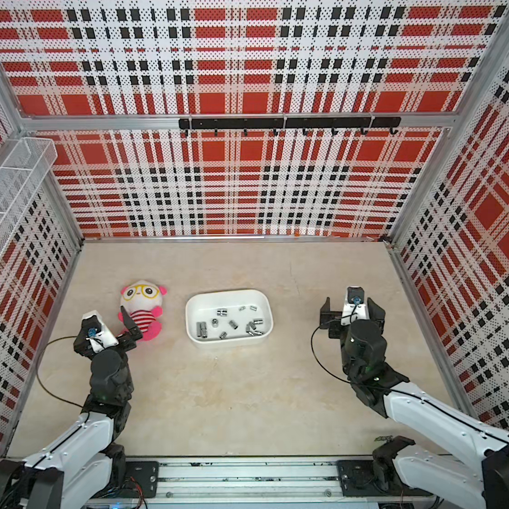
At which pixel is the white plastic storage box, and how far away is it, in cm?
(212, 316), 102.8 cm
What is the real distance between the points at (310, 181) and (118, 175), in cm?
62.7
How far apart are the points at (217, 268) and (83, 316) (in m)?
0.541
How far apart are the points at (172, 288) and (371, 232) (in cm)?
76.8
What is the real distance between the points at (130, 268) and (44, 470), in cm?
76.0
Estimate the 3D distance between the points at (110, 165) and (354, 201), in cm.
82.4
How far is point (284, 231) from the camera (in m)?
1.281
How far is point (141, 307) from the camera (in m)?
0.976
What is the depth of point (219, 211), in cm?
121.9
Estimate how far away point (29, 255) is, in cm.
98.4
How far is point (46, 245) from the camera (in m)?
1.081
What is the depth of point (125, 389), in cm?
68.1
